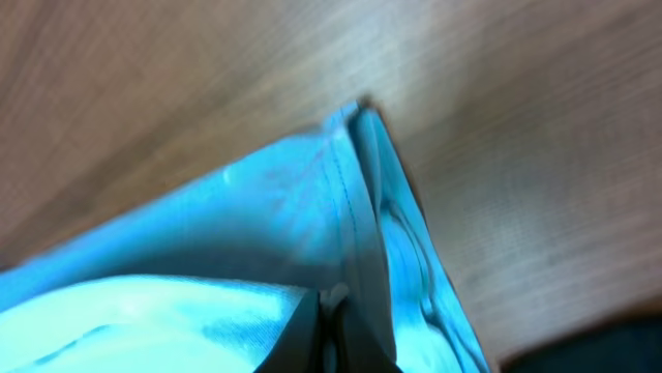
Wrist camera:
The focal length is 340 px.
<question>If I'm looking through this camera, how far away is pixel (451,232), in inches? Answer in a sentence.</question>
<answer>Pixel (451,232) appears at a camera distance of 7.7in.</answer>
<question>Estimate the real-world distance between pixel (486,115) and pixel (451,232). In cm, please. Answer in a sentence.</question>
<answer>The distance of pixel (486,115) from pixel (451,232) is about 6.9cm.</answer>
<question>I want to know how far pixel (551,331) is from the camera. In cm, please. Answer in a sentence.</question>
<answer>Pixel (551,331) appears at a camera distance of 20.1cm.</answer>
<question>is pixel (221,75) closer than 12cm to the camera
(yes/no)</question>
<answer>No.</answer>
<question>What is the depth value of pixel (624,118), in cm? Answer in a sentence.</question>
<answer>Pixel (624,118) sits 15.6cm from the camera.</answer>
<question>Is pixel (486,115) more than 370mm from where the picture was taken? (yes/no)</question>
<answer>No.</answer>
